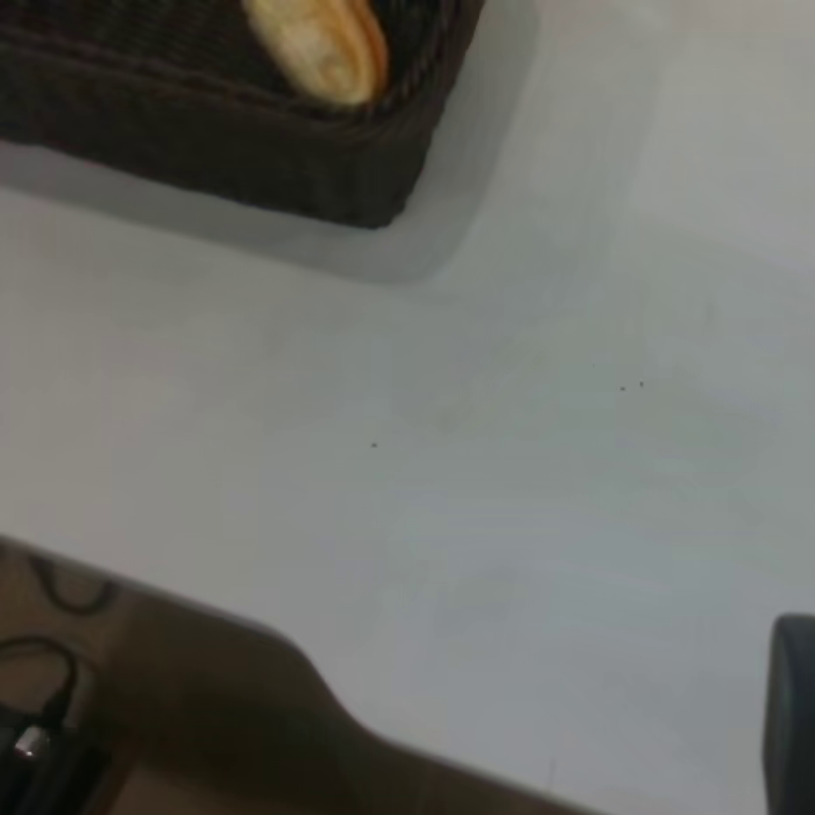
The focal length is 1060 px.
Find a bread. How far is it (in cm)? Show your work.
Pixel: (320, 42)
Edge pixels: (270, 55), (387, 55)
Size in pixels = 387 - 270 = 117 px
Real size: about 4.3 cm
Distance = focal length * real size / size in pixels = 1060 * 4.3 / 117 = 39.0 cm
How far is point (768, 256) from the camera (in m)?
0.50
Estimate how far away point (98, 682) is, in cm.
113.9
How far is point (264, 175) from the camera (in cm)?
45.7
